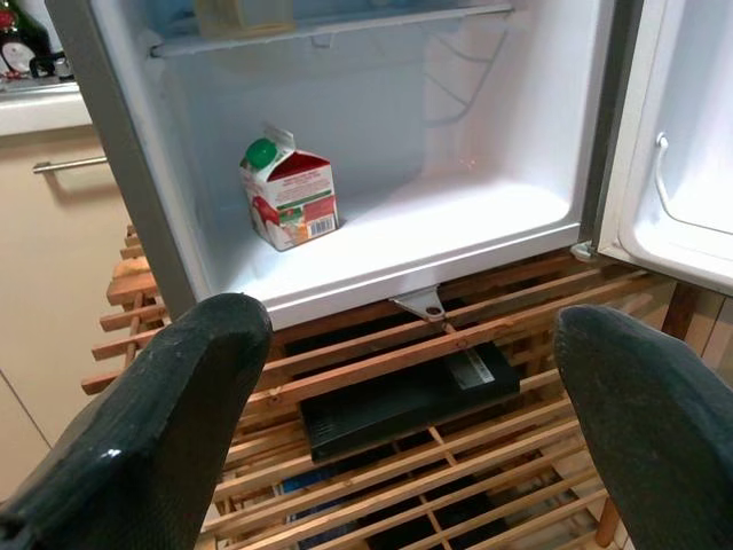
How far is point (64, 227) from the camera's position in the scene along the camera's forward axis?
27.39 inches

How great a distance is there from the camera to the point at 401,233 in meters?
0.464

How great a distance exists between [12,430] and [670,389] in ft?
3.464

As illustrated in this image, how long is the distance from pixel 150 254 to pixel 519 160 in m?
0.381

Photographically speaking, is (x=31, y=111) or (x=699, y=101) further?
(x=31, y=111)

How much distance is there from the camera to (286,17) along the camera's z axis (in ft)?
1.253

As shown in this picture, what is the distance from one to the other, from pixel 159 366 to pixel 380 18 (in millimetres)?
420

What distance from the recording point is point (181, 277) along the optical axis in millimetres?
348

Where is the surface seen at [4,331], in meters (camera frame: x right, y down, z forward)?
(-0.585, 0.096, 0.739)

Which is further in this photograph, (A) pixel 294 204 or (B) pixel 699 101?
(A) pixel 294 204

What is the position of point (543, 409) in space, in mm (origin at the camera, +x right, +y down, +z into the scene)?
(202, 160, 539)

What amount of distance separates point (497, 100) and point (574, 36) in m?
0.124

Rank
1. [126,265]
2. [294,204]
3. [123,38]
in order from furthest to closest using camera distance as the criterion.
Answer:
[126,265], [294,204], [123,38]

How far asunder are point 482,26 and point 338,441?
1.524 feet

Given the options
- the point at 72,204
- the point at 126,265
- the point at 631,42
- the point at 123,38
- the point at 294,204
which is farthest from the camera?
the point at 72,204

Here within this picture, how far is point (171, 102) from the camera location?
38.9 centimetres

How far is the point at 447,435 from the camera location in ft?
1.726

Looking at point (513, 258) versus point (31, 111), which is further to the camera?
point (31, 111)

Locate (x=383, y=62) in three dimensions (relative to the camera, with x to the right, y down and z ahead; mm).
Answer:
(15, -233, 516)

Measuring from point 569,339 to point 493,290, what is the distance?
14.70 inches

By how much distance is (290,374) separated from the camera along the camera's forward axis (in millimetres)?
370

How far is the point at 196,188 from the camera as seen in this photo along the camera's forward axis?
0.424 meters

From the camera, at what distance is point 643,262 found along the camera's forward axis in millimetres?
351
